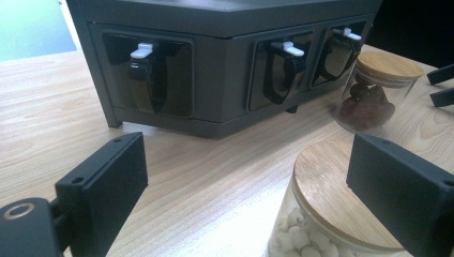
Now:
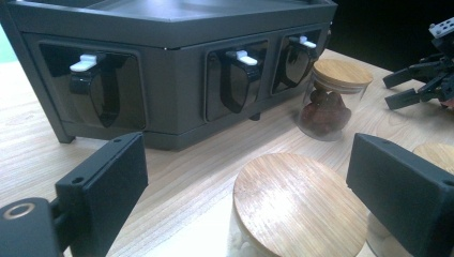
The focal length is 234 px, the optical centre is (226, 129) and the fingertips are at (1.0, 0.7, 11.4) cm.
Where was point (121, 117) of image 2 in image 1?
[168, 104]
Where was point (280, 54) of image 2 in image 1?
[323, 46]
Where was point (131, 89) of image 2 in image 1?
[181, 77]
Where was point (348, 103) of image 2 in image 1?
[391, 98]
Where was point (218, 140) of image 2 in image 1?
[258, 131]
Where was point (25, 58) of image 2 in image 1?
[87, 46]
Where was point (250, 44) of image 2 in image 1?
[296, 35]
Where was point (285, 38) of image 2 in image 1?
[329, 29]
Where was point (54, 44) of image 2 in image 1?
[115, 33]
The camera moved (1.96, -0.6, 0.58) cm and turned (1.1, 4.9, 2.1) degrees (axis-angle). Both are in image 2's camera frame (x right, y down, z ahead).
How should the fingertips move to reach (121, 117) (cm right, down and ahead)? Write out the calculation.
Match in image 1: (168, 104)
Lens distortion: small
Without the rotation = (168, 104) rotated by (-1.1, -4.9, -2.1) degrees = (146, 111)
Parallax in x = 146 - 121 = 25 px
Pixels from centre = 146 - 226 = -80 px
Depth = (focal length · move right - pixels from centre · move ahead) / parallax = (234 · 1.96 - (-80) · 0.58) / 25 = (458.64 - (-46.4)) / 25 = 505.04 / 25 = 20.2 cm
Right of the camera = (x - centre x) · depth / focal length = (121 - 226) · 20.2 / 234 = -9.1 cm
Down from the camera = (y - centre y) · depth / focal length = (117 - 129) · 20.2 / 234 = -1.0 cm
Offset = (right, down, depth) - fingertips = (-9.1, -1.0, 20.2) - (1.0, 0.7, 11.4) = (-10.1, -1.7, 8.8) cm
Would closing now pinch that exact spot? no
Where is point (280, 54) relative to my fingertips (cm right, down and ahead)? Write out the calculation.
Match in image 1: (323, 46)
Lens distortion: small
Without the rotation = (323, 46) rotated by (-1.1, -4.9, -2.1) degrees = (297, 50)
Parallax in x = 297 - 280 = 17 px
Pixels from centre = 297 - 226 = 71 px
Depth = (focal length · move right - pixels from centre · move ahead) / parallax = (234 · 1.96 - 71 · 0.58) / 17 = (458.64 - 41.18) / 17 = 417.46 / 17 = 24.6 cm
Right of the camera = (x - centre x) · depth / focal length = (280 - 226) · 24.6 / 234 = 5.7 cm
Down from the camera = (y - centre y) · depth / focal length = (54 - 129) · 24.6 / 234 = -7.9 cm
Offset = (right, down, depth) - fingertips = (5.7, -7.9, 24.6) - (1.0, 0.7, 11.4) = (4.7, -8.6, 13.2) cm
Would closing now pinch that exact spot? no
